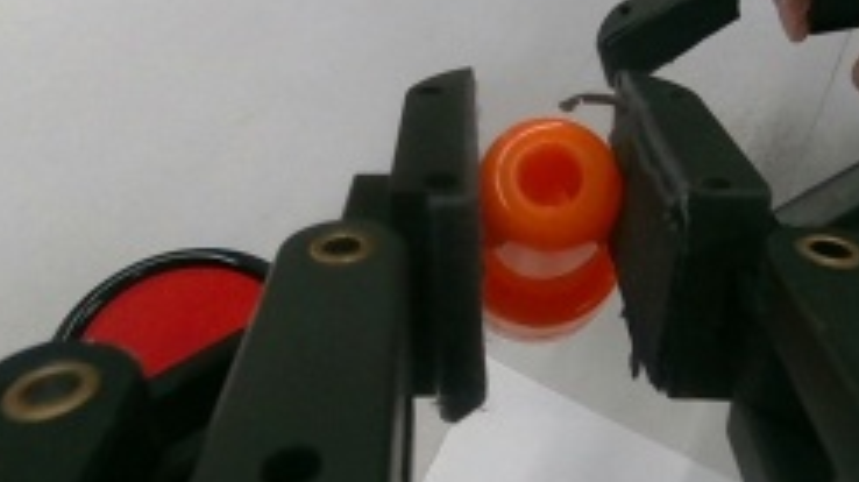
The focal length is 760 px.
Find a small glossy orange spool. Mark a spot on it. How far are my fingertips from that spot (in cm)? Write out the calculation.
Where the fingertips would meet: at (525, 177), depth ≈ 10.8 cm
Small glossy orange spool: at (549, 176), depth ≈ 11.0 cm
Ahead = object depth - fingertip depth = 11.0 - 10.8 = 0.2 cm
Right of the fingertips ≈ 0.4 cm
Down from the fingertips ≈ 0.0 cm
Distance = √(ahead² + right² + down²) = √(0.2² + 0.4² + 0.0²) = 0.4 cm
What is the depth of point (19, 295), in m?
0.21
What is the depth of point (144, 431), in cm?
6.3
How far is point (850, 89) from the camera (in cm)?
32.4
